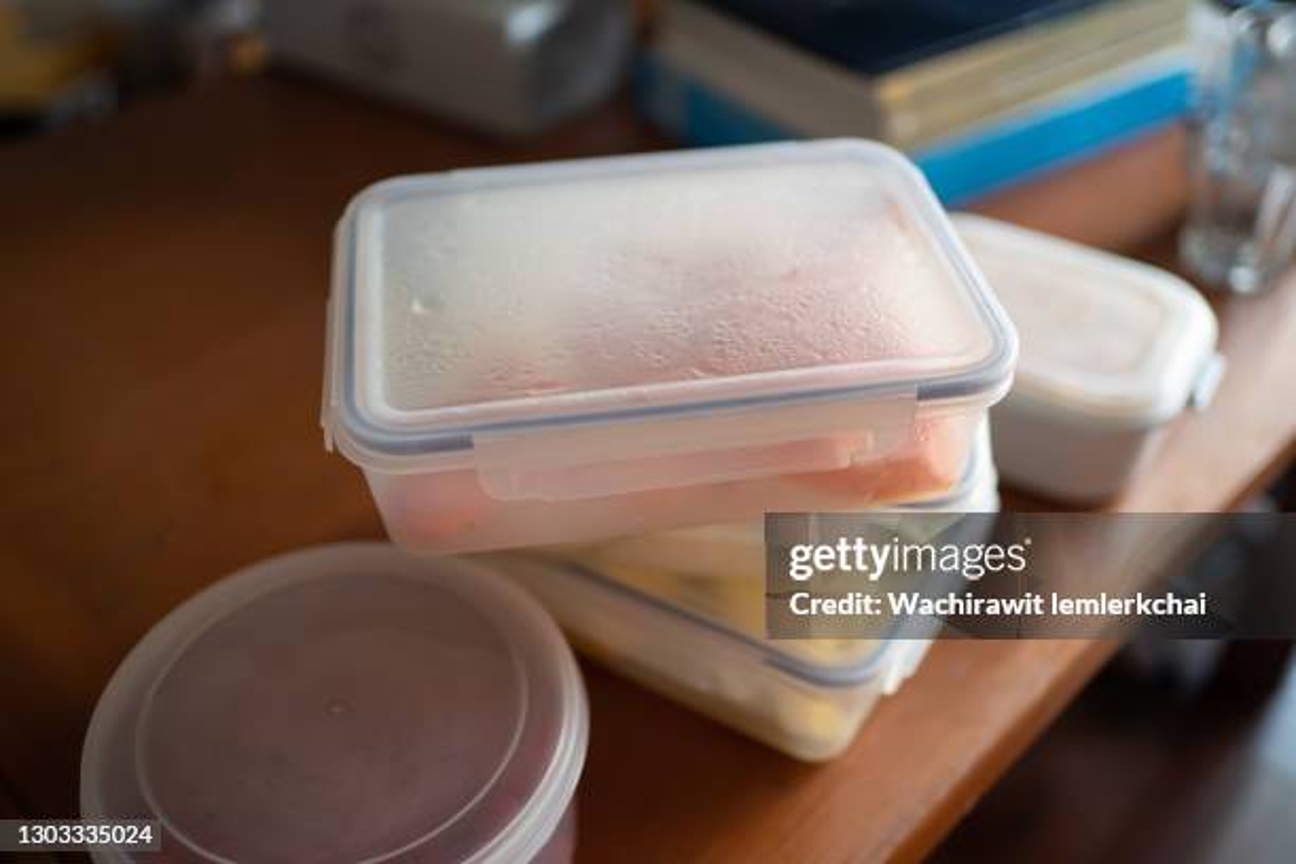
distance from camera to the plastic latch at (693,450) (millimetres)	504
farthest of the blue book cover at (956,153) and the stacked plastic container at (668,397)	blue book cover
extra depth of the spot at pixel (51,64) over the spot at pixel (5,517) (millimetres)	418
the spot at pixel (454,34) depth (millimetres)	833
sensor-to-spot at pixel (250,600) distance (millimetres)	556
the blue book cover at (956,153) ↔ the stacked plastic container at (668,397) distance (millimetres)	337
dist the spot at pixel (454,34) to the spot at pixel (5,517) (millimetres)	319
